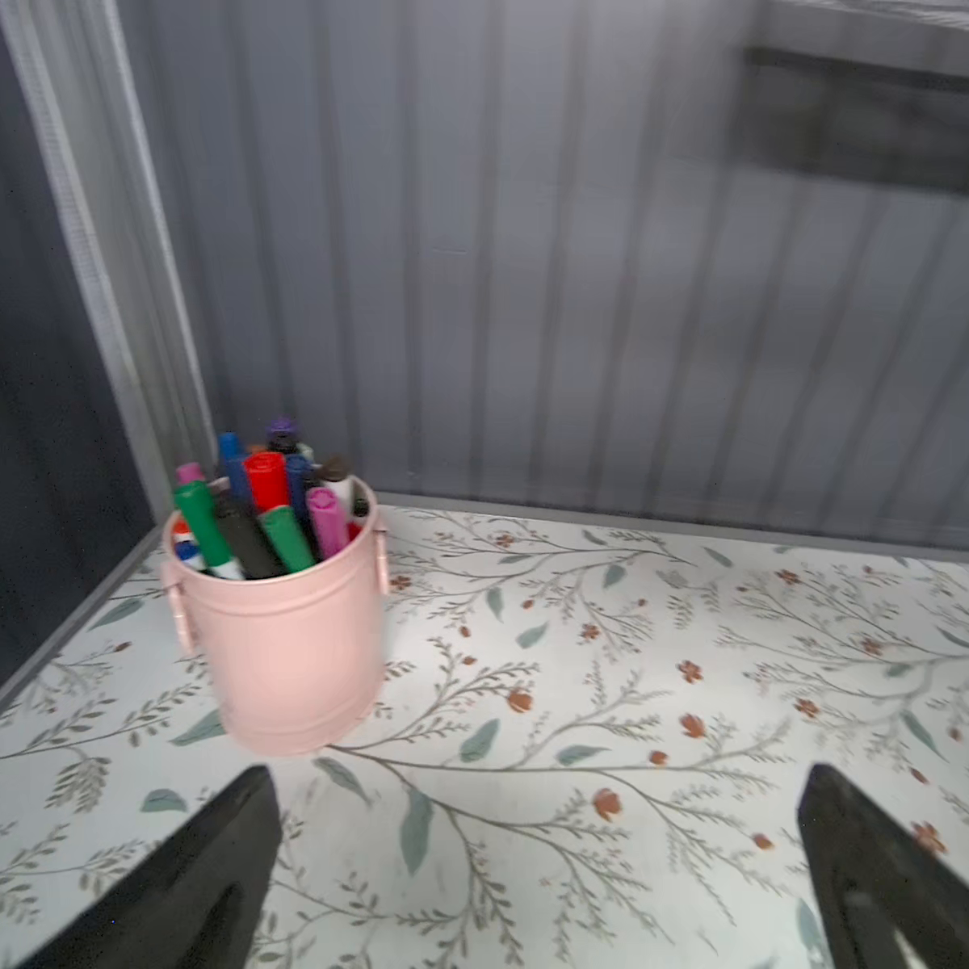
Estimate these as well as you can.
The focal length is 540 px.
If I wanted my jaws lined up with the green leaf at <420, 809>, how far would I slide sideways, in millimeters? Left 59 mm.
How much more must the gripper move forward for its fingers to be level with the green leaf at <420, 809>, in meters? 0.115 m.
